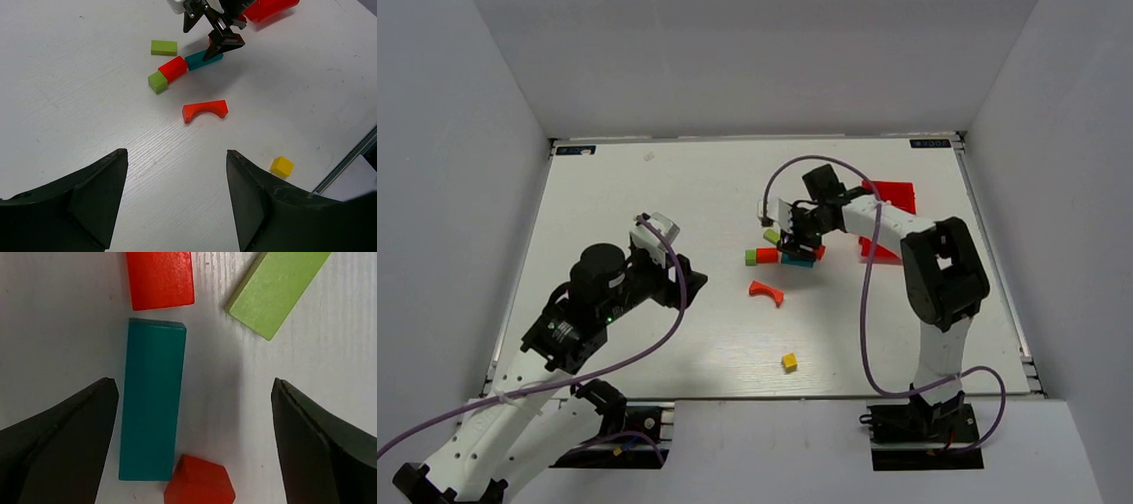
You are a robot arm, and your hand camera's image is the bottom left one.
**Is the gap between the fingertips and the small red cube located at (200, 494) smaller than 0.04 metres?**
no

